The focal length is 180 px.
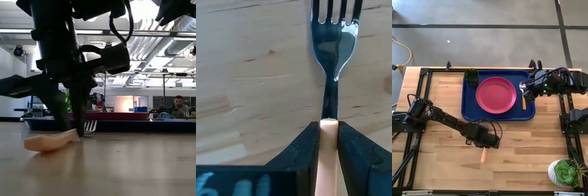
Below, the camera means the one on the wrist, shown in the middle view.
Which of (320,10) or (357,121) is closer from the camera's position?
(320,10)

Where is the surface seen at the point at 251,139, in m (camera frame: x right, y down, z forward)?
(-0.025, 0.025, 0.110)

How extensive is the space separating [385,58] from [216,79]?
97 mm

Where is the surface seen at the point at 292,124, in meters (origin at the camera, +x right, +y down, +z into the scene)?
(-0.001, 0.016, 0.110)

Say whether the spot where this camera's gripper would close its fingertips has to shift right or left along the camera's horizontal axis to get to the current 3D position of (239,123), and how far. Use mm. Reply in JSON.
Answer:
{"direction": "left", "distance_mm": 53}

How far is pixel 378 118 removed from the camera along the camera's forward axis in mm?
117

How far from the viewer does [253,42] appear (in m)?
0.091

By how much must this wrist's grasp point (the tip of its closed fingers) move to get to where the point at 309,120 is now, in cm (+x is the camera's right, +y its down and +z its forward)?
(-1.2, -0.6, 0.3)

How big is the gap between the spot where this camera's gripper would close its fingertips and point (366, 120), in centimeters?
2.9

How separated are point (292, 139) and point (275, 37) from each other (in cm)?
6.2

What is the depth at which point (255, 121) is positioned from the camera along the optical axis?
10.6 centimetres

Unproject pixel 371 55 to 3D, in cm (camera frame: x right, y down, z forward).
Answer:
(4.7, -2.6, 10.1)

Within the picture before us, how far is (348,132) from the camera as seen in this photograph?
0.281ft

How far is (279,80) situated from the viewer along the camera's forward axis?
0.326 ft

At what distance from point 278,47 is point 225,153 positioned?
0.231 ft

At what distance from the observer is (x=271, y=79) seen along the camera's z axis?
0.324ft

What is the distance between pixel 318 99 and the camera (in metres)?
0.106

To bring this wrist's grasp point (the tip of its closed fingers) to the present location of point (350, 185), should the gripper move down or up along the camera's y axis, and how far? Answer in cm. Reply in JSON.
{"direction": "down", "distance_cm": 2.0}

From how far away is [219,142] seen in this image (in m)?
0.108

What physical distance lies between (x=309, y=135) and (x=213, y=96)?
55mm

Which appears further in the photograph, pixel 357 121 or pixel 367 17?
pixel 357 121

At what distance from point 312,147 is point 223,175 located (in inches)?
1.59

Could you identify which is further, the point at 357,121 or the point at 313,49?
the point at 357,121

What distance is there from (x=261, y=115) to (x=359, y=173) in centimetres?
6.2

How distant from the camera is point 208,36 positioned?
0.088 m
